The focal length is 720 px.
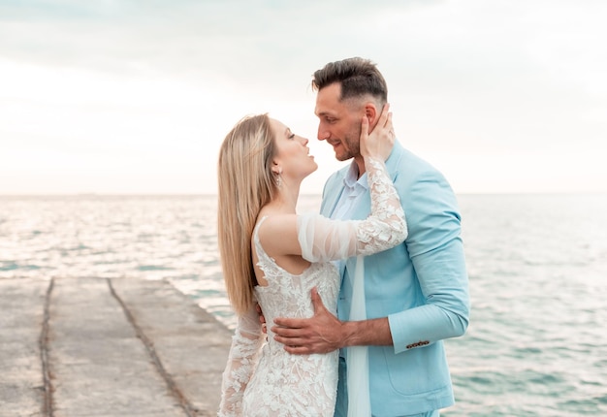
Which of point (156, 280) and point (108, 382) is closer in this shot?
point (108, 382)

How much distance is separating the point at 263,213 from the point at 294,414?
0.71 m

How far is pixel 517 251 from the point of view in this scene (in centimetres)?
4222

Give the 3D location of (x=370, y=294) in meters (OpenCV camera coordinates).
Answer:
(0.24, 0.30, 2.53)

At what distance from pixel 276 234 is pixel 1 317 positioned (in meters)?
7.23

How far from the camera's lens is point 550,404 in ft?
35.0

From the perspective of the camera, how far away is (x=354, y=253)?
2.42 metres

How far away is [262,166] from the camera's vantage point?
2.54 metres

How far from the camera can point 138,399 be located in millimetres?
5262

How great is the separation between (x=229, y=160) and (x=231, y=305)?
2.00ft

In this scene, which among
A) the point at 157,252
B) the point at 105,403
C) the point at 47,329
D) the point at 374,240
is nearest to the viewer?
the point at 374,240

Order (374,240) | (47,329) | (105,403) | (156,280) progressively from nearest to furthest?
(374,240) → (105,403) → (47,329) → (156,280)

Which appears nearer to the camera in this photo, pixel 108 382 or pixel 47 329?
pixel 108 382

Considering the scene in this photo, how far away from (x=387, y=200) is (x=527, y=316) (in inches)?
714

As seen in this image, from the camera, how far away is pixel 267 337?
270cm

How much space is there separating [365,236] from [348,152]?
0.51m

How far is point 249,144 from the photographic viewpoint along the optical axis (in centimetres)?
254

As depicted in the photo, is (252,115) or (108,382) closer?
(252,115)

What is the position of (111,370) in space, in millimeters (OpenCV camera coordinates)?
(-1613, 1368, 6051)

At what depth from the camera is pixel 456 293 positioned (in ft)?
7.87

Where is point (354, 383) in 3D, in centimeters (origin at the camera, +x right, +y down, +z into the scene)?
(18, 61, 252)

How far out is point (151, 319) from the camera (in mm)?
8523

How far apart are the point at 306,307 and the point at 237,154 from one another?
0.60 metres
